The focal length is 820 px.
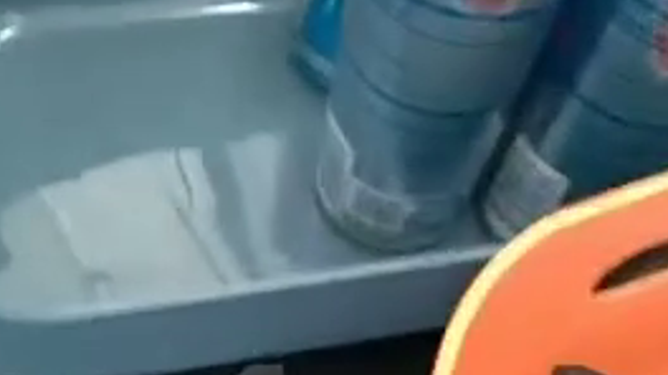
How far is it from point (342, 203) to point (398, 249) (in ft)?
0.086

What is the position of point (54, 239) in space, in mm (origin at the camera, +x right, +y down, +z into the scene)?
(-89, 17, 262)

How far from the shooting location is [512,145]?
0.252 metres

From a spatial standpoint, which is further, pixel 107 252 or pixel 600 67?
pixel 107 252

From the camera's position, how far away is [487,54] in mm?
205

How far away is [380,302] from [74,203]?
12.2 cm

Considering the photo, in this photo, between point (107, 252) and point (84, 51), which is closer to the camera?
point (107, 252)

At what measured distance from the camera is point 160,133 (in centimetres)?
29.0

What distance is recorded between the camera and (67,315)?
172mm

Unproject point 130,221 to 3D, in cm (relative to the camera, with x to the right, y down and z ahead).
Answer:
(-6.6, 1.2, 26.9)

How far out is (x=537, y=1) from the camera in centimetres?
19.5

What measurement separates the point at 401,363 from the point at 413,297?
61 millimetres

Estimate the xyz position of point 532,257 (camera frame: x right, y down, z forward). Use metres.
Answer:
(0.034, 0.012, 0.142)

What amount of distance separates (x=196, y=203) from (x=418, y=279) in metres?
0.110

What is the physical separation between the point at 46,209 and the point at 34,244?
14 mm

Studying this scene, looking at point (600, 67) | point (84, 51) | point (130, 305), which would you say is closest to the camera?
point (130, 305)

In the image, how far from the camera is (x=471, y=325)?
135 mm

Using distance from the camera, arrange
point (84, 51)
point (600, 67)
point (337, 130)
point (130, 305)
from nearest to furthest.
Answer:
point (130, 305) → point (600, 67) → point (337, 130) → point (84, 51)

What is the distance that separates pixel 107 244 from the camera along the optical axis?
0.263m

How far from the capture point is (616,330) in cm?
21.1

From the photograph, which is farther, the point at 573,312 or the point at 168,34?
the point at 168,34

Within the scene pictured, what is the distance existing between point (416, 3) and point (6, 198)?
152 millimetres

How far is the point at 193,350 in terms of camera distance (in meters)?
0.203
